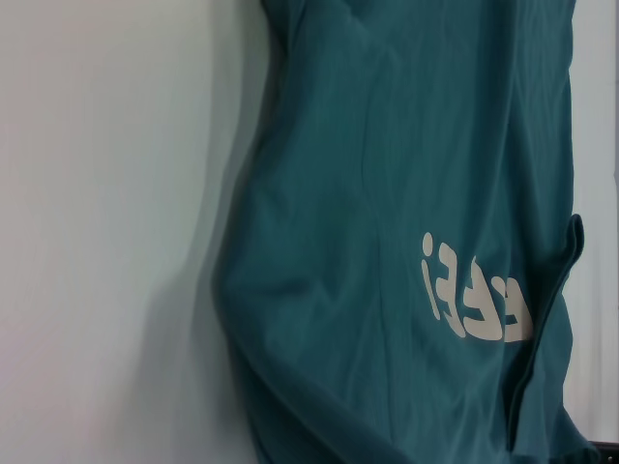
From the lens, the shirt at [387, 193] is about 283 mm away.
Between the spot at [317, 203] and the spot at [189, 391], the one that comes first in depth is the spot at [189, 391].
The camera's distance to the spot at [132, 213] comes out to 165 mm.
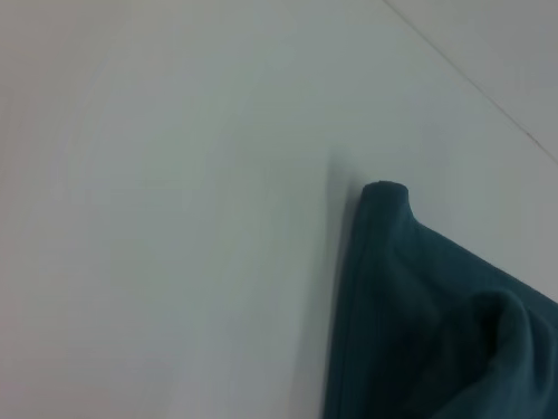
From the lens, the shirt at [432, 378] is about 238 mm away.
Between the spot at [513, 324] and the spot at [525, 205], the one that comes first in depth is the spot at [513, 324].
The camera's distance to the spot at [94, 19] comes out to 213 mm.
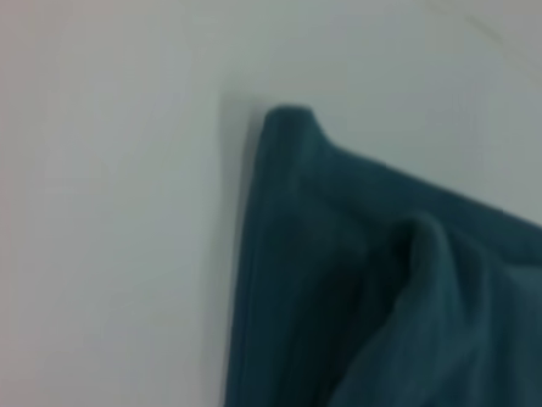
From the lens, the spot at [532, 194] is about 318 mm away.
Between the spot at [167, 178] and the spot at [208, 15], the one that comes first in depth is the spot at [167, 178].
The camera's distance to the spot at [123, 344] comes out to 191 mm.
